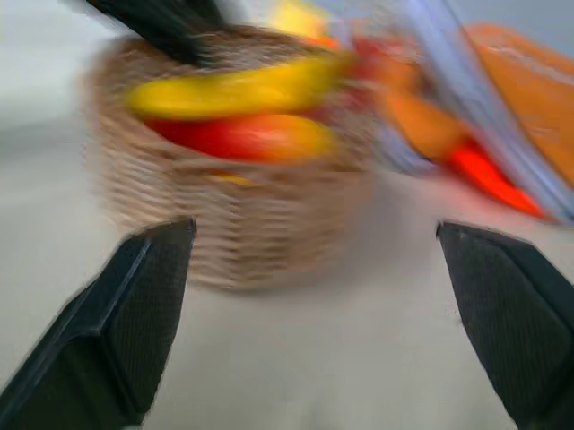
how far the point at <437, 48> from the point at <465, 138>
Report lengths in centimetres. Number only.
9.2
Which is at less depth: the point at <465, 138> or the point at <103, 333>?
point at <103, 333>
Give me the depth of the point at <437, 48>. Report lengths in centimetres. Number only.
30.7
Can you tell if the point at <137, 46> is more than 60 cm away from the camera? Reply YES or NO.
NO
Can you tell how far the point at <425, 162> is from the camera (centimetres)? Number only.
37.1
